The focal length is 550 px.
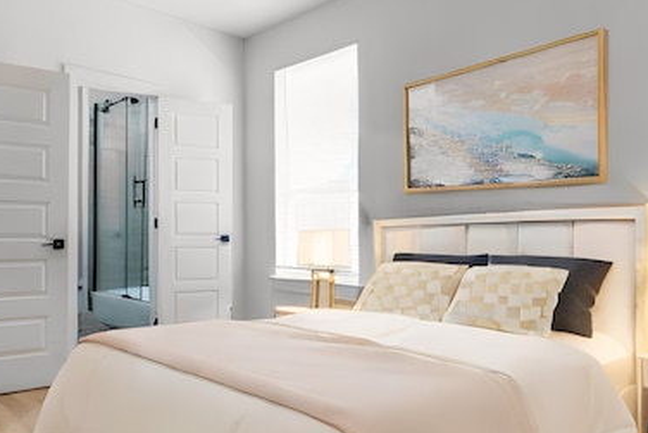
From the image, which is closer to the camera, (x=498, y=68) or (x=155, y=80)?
(x=498, y=68)

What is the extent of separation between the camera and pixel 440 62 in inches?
147

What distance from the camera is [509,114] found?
11.0 ft

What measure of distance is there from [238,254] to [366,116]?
6.03ft

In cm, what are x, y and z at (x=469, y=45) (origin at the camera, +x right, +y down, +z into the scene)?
(91, -107, 357)

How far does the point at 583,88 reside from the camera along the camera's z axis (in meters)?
3.07

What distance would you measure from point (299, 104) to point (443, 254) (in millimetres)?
2036

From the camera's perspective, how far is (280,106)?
4.89m

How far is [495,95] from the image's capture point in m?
3.42

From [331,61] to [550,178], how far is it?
2.10 meters

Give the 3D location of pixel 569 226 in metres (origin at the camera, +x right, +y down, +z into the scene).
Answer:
(1.28, 0.06, 3.00)

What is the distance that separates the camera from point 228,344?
2115 millimetres

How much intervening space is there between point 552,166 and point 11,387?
362cm

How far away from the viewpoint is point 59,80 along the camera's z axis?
12.1 feet

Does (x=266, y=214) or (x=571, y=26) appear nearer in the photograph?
(x=571, y=26)

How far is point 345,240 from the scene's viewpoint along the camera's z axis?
3.85 m

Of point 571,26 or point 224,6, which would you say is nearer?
point 571,26

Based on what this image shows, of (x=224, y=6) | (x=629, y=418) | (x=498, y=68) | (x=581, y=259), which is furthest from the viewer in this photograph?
(x=224, y=6)

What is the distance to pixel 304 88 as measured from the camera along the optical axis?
4.74m

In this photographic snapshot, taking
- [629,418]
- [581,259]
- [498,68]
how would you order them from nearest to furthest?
[629,418]
[581,259]
[498,68]

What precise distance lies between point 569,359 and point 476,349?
358mm

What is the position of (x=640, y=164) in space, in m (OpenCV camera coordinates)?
(1.57, -0.26, 2.89)

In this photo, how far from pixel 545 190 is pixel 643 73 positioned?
738 mm
